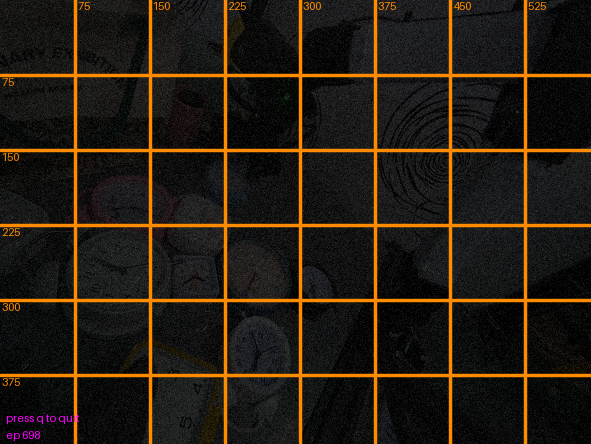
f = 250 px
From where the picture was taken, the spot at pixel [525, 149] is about 0.291 m away.
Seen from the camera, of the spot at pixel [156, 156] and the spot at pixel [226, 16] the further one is the spot at pixel [226, 16].
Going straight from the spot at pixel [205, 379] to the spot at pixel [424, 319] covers 0.364 m.
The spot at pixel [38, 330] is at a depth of 0.227 m.
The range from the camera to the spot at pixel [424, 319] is 0.442 m.
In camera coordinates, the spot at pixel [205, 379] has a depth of 0.260 m.
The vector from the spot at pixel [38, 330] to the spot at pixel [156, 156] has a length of 0.321 m.
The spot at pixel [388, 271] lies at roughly 0.647 m from the camera.
